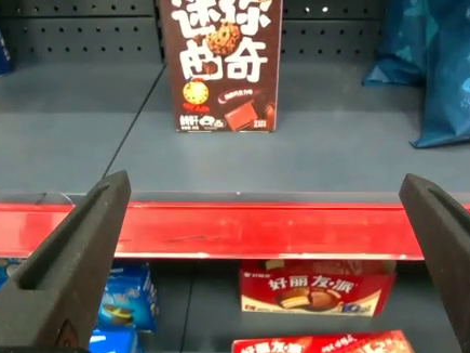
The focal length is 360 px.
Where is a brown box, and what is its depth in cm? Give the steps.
Position in the image: (220, 33)
Edge pixels: (169, 66), (278, 66)
Size in the image = 278 − 169 = 109 px
Real size ≈ 9.4 cm
Depth = focal length × real size ÷ size in the image = 360 × 9.4 ÷ 109 = 31.0 cm
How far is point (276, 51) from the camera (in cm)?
29.9
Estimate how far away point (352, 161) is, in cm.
29.1
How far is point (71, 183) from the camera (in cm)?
27.3
